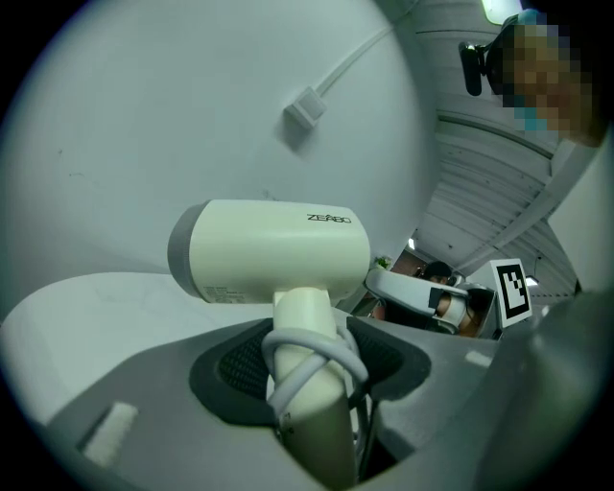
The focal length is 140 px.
how far is it the spot at pixel (283,372) to the handle at (308,313)
Answer: Around 1.6 inches
Is the spot at pixel (281,134) or the handle at (308,313) the nearer one?
Answer: The handle at (308,313)
Length of the straight line joining the spot at pixel (281,134) and the spot at pixel (311,122)?
Answer: Around 3.3 inches
Determine whether the spot at pixel (293,300) is located at a distance greater than 5 inches from the camera. Write 1 for yes and 0 for no.
Answer: 0
